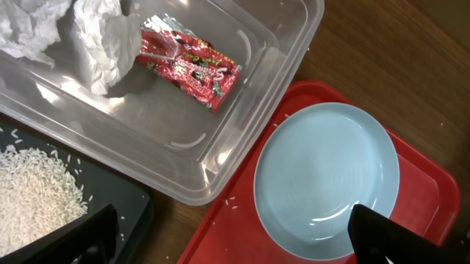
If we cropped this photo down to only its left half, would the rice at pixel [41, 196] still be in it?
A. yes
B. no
A.
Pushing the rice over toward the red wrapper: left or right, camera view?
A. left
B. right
B.
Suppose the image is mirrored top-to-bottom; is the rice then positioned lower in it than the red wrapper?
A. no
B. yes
A.
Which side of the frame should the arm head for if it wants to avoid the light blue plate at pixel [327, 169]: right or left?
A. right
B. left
B.
